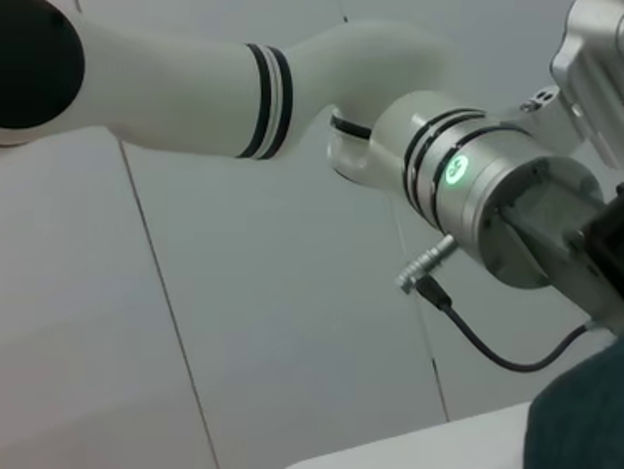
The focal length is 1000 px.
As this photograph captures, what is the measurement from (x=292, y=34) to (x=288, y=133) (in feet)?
2.84

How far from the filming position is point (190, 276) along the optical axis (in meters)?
1.48

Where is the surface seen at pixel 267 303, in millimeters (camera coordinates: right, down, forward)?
(-66, 101, 1478)

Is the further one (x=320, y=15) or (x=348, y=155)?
(x=320, y=15)

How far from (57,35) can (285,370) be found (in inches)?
43.06

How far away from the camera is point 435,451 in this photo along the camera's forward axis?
2.396 feet

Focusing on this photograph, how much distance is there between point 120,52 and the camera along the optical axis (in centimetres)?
46.3

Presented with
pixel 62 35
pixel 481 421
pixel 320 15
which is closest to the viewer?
pixel 62 35

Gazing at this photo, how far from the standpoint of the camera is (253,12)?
1.36m

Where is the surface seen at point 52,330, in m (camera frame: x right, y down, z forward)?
(-0.384, 0.143, 1.523)

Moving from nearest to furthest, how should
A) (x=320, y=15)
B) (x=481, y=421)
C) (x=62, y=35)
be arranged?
1. (x=62, y=35)
2. (x=481, y=421)
3. (x=320, y=15)

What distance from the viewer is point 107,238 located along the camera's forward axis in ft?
4.87

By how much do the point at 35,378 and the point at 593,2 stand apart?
1255 millimetres

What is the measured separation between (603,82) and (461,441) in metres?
0.36

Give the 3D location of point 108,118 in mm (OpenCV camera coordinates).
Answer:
(-93, -53, 472)

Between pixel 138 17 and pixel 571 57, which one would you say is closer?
pixel 571 57

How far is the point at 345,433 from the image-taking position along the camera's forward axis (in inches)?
59.24

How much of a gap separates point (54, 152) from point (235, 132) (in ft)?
3.35

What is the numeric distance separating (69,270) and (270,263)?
29.8cm

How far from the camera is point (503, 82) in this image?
1.33 m

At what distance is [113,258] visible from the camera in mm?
1491

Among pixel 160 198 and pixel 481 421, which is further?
pixel 160 198

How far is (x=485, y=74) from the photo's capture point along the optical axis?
1.33 m
